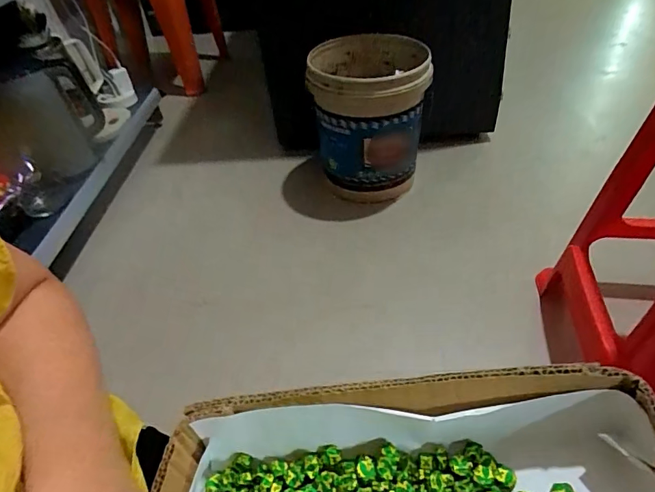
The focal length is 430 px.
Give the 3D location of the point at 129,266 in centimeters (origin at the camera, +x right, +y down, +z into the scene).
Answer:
(-46.7, 4.8, 103.4)

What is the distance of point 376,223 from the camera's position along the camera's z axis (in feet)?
3.290

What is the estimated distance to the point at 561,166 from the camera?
1.108 meters

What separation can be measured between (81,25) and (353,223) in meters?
1.056

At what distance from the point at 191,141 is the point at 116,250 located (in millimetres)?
607

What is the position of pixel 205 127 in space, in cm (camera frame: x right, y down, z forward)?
(-42.1, -40.9, 150.7)

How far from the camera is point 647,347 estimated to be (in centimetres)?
51.9

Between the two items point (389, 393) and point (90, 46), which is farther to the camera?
point (90, 46)

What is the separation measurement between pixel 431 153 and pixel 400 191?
17.2 cm

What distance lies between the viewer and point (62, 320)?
0.937 feet

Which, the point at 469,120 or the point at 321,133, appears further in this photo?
the point at 469,120

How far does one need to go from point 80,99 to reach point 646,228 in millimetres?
1246

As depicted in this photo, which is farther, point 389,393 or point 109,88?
point 109,88

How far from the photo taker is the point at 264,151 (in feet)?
4.729

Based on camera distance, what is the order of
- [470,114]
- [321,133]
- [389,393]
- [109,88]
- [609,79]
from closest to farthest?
[389,393], [321,133], [470,114], [109,88], [609,79]

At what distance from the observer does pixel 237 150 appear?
1.511 meters

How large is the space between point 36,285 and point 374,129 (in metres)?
0.740

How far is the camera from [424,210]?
100.0 cm

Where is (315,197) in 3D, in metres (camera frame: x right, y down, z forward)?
(-0.029, -0.127, 1.115)

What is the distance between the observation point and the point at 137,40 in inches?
71.32

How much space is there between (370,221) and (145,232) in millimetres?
566

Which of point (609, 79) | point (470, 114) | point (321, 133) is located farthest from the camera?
point (609, 79)

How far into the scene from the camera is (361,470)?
10.45 inches
